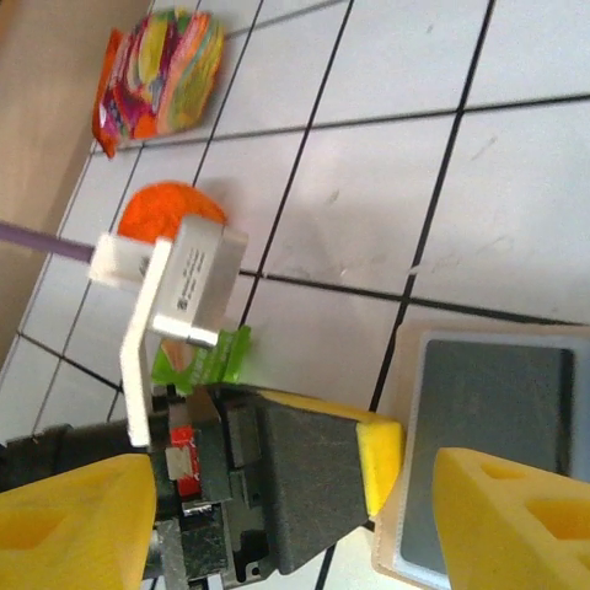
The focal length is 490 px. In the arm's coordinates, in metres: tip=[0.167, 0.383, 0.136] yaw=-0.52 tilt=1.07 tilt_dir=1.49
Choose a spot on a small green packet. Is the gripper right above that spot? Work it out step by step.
Small green packet: pixel (183, 365)
Where the gripper would land: (496, 502)
Error right in the image: about -0.159 m
Error up in the image: about 0.083 m
Image right, in the arm's axes = (cos(yaw), sin(yaw)) = (cos(-0.52), sin(-0.52)) = (0.868, -0.497)
Image up, in the arm's axes = (-sin(yaw), cos(yaw)) = (0.497, 0.868)
Move = error right * image right + error up * image up = -0.159 * (0.868, -0.497) + 0.083 * (0.497, 0.868) = (-0.097, 0.151) m
New position = tip + move = (0.167, 0.383) + (-0.097, 0.151) = (0.070, 0.534) m
Length of the move = sqrt((-0.097)^2 + 0.151^2) = 0.179 m
Lined up (within 0.02 m)? 0.179 >= 0.02, so no
